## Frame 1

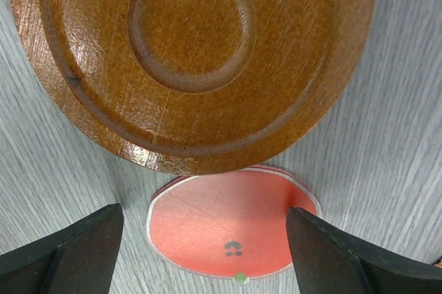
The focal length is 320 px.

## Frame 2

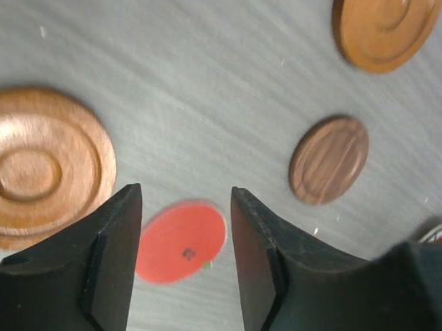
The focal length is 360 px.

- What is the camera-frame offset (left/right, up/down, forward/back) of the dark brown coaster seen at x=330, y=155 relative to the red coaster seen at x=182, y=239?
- 135 mm to the right, 70 mm up, 25 mm forward
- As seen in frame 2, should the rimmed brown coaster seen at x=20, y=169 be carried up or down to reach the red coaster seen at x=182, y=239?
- Down
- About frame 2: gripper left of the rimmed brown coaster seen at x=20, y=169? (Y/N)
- N
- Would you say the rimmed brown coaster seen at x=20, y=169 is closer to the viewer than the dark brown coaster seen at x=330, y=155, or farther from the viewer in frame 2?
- Closer
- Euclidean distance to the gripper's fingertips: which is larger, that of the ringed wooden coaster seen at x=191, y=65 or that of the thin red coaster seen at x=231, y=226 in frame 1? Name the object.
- The ringed wooden coaster
